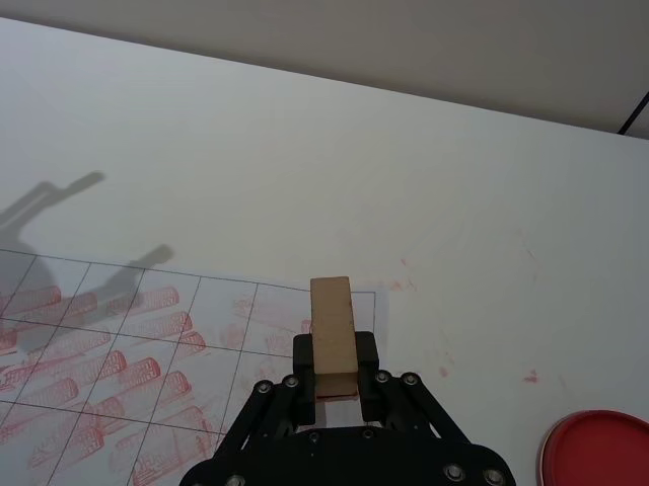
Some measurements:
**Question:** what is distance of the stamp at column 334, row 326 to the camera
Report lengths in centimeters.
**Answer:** 16.5 centimeters

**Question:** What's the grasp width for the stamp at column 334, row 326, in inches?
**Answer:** 0.7 inches

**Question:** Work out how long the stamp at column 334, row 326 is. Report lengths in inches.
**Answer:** 2.0 inches

